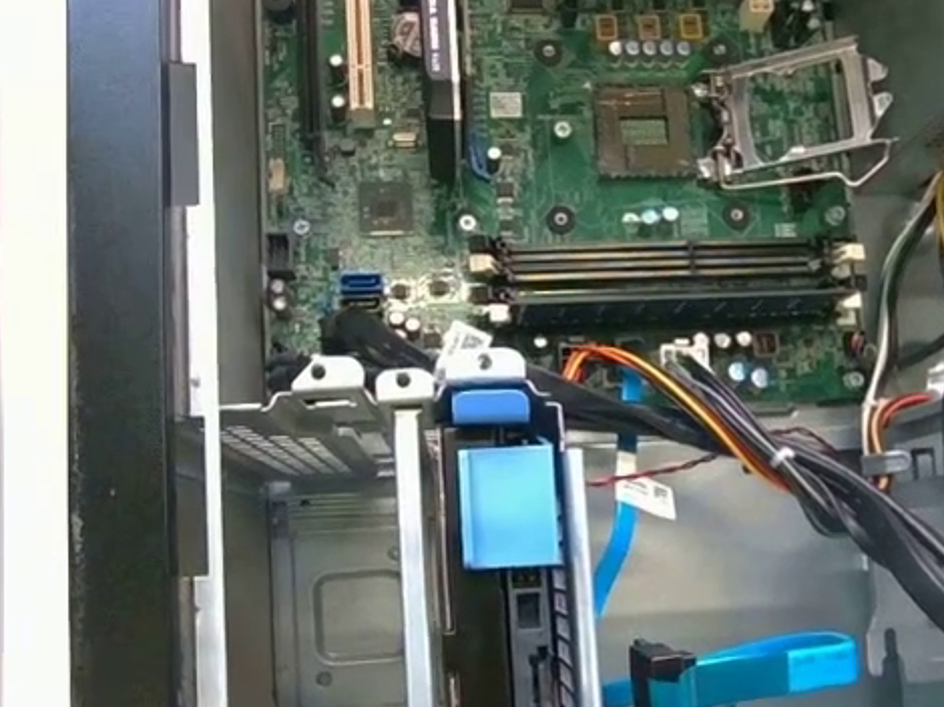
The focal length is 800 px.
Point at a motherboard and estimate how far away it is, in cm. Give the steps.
Position in the image: (489, 173)
Edge pixels: (266, 190), (848, 190)
Apparent size = 848 - 266 = 582 px
True size: about 24.2 cm
Depth = focal length * true size / apparent size = 800 * 24.2 / 582 = 33.3 cm
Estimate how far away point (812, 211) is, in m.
0.337
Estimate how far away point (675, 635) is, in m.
0.332
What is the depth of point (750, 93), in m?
0.340
